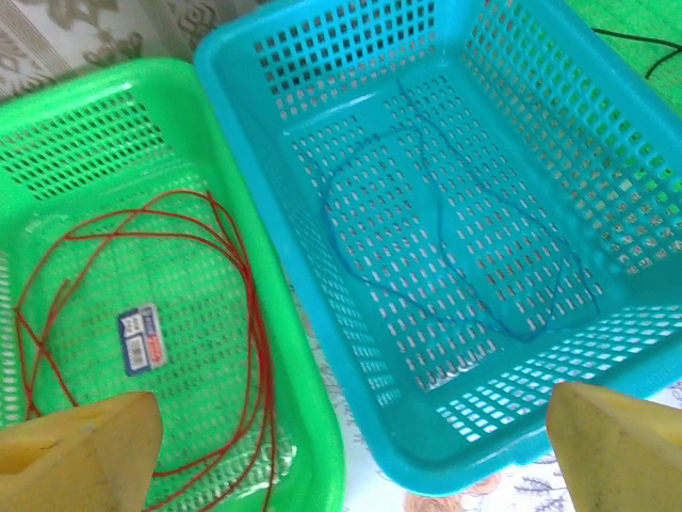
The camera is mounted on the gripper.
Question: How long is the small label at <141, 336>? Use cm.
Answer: Around 5.4 cm.

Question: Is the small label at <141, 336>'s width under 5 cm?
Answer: Yes.

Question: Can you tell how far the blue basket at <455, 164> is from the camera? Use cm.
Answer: Around 37.7 cm.

